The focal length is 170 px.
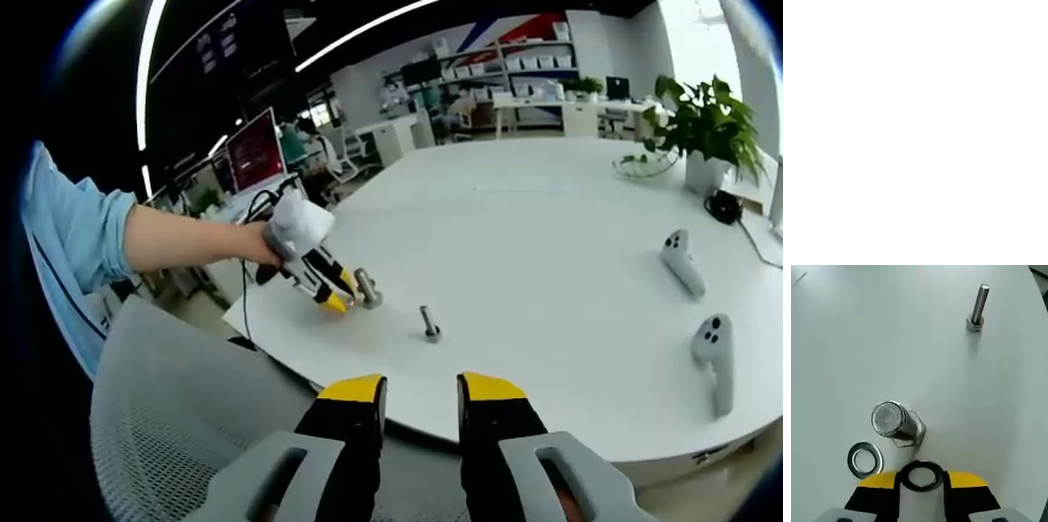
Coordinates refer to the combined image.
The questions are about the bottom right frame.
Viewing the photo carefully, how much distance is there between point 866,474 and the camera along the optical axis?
0.137 meters

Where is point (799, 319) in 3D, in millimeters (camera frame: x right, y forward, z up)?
(-216, 216, 136)

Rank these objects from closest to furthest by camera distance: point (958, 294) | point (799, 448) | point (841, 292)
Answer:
point (799, 448)
point (958, 294)
point (841, 292)

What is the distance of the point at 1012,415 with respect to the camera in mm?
144

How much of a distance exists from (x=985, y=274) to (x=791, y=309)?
38.1cm

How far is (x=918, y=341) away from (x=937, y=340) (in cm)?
2.1

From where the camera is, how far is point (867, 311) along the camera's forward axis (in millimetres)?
197

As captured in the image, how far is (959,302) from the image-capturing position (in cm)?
19.0

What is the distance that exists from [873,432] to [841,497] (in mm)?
81

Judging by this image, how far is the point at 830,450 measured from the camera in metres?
0.146

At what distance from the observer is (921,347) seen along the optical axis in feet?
0.564

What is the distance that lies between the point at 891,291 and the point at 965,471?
0.810ft

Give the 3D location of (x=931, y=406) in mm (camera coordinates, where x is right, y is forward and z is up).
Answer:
(11, 152, -13)

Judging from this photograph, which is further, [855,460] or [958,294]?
[958,294]

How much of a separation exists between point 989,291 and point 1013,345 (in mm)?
100

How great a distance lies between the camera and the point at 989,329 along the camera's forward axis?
0.174 meters

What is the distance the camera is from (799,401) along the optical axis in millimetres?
165

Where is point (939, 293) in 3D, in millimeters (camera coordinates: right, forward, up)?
(28, 198, 139)

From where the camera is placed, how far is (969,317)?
0.165 m

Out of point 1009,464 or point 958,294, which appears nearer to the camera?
point 1009,464

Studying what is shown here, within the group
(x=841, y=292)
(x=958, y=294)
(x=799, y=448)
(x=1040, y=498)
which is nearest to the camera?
(x=1040, y=498)

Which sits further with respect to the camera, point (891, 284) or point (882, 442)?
point (891, 284)

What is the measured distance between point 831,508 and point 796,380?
0.165 m
